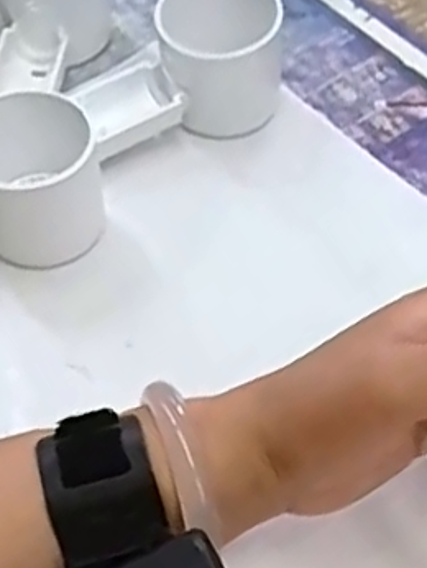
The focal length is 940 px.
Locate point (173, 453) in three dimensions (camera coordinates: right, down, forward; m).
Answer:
(-0.013, 0.056, 0.308)

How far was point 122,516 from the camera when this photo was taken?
297mm

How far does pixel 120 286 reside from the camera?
0.423 meters

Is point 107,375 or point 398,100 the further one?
point 398,100

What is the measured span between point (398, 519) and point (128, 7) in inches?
13.42

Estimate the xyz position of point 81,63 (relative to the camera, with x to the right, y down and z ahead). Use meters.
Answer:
(-0.070, -0.115, 0.522)

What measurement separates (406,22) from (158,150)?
0.176 meters

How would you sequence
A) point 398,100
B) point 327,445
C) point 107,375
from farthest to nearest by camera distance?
point 398,100, point 107,375, point 327,445

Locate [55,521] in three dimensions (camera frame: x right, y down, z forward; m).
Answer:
(-0.051, 0.076, 0.296)

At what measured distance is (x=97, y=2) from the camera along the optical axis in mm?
540

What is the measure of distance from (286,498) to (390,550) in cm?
6.3

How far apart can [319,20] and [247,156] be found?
0.118 metres

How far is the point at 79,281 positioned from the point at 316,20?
0.221 meters

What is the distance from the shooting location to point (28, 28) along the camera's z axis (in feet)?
1.664

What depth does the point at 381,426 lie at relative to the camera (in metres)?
0.280

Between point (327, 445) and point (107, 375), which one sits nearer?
point (327, 445)

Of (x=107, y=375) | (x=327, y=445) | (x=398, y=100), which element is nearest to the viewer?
(x=327, y=445)

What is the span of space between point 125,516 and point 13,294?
15.7 cm

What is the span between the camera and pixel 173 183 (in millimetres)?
461

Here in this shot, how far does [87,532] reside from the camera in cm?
29.6

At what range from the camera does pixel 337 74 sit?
52.0cm

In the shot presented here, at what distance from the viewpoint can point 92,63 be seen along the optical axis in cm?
52.3
